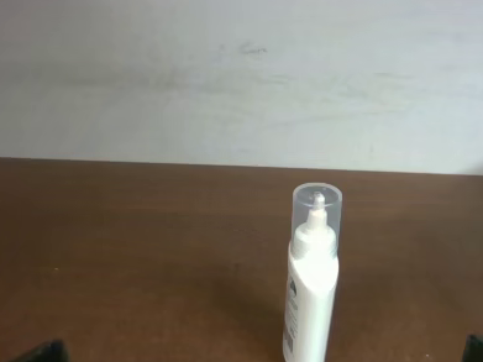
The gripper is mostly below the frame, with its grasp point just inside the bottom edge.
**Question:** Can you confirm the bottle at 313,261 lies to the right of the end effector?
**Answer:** Yep.

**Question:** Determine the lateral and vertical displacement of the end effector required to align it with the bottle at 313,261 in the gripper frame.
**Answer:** Right 2.7 cm, then down 6.0 cm.

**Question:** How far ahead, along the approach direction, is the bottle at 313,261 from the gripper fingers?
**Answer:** Around 13.8 cm.

